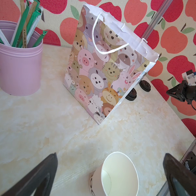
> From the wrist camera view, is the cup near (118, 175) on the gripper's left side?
No.
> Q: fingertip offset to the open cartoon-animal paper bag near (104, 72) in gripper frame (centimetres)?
1.1 cm left, 0.4 cm up, 23.6 cm forward.
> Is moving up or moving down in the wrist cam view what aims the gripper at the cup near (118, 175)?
Down.
